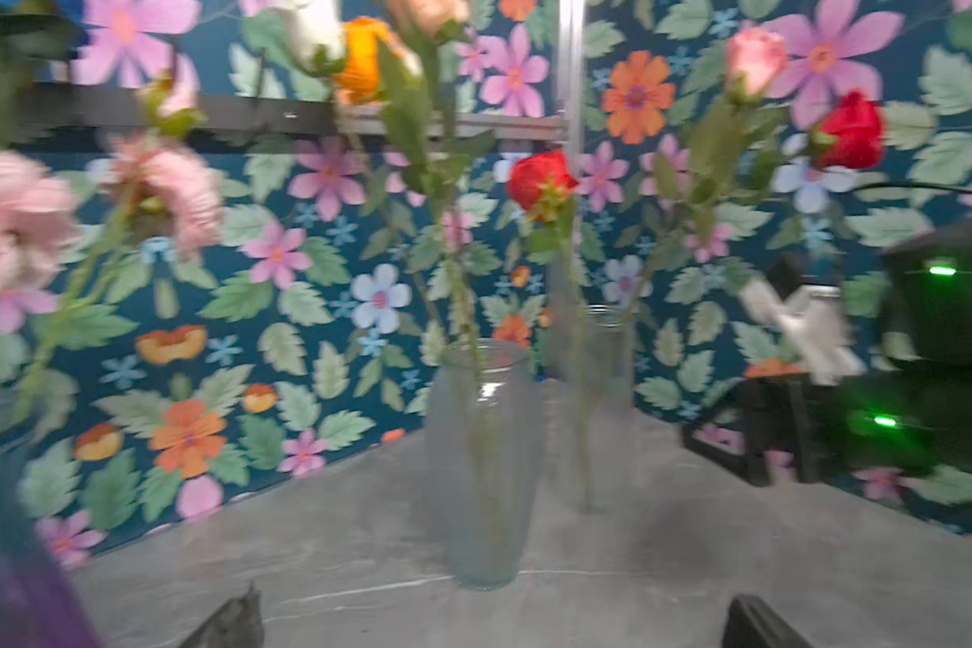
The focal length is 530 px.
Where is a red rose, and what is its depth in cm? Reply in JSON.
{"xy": [540, 188], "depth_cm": 60.2}
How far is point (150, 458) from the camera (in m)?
0.565
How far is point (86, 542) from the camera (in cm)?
53.7
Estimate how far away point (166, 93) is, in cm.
30.3
